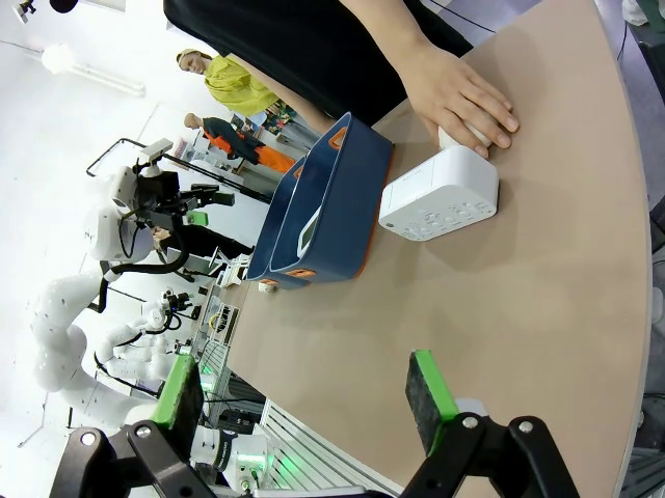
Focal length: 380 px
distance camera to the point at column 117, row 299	179.9 inches.
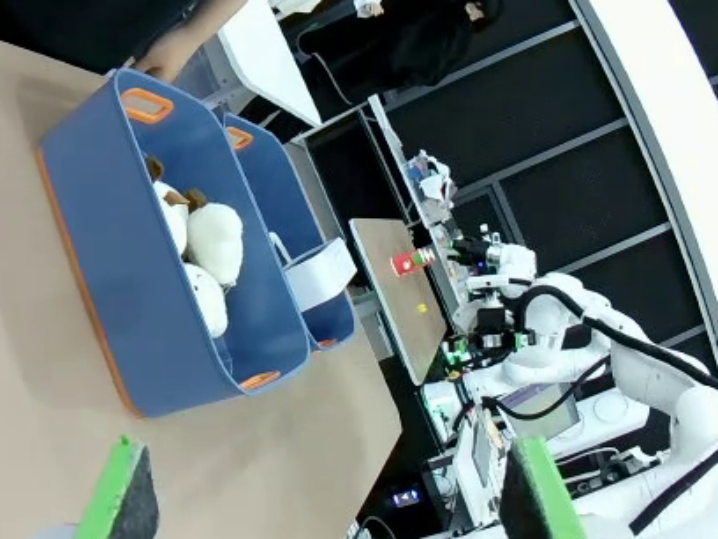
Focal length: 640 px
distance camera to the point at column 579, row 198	168.0 inches.
